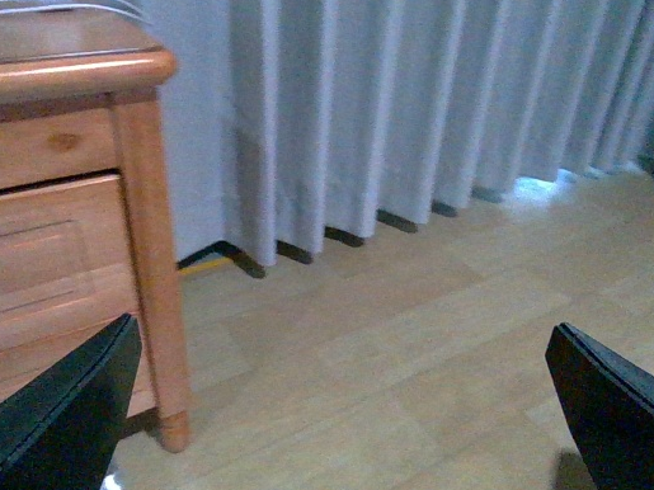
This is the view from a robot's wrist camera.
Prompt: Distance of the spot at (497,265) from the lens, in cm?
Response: Relative to the camera, the spot at (497,265) sits at a depth of 105.2 cm.

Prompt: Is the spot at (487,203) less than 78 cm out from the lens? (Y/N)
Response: N

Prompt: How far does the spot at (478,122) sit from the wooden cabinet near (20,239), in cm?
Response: A straight line from the wooden cabinet near (20,239) to the spot at (478,122) would be 89.2 cm long.

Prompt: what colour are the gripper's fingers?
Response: black

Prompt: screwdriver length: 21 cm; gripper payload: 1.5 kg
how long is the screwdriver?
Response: 21 cm

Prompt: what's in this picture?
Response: a wooden piece of furniture with drawers stands on a pale tiled or wood-look floor in front of a long hanging curtain, with two dark gripper fingers at the edges.

